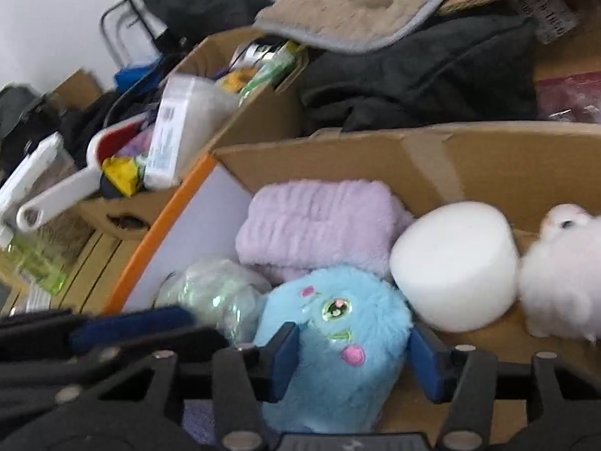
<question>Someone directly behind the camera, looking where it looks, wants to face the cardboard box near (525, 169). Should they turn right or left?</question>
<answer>Right.</answer>
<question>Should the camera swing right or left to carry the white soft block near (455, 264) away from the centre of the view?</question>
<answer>Left.</answer>
